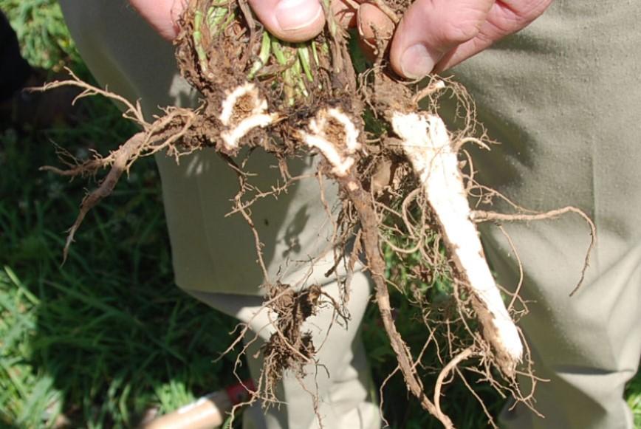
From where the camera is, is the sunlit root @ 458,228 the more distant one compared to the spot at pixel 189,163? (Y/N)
N.

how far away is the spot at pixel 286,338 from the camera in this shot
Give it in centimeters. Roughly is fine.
The spot at pixel 286,338 sits about 47 cm away.

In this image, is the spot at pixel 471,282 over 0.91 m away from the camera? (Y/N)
N.

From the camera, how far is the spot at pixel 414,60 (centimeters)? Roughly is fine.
43 cm, roughly.

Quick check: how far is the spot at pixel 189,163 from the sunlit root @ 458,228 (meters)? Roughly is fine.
Estimated: 0.14 m.

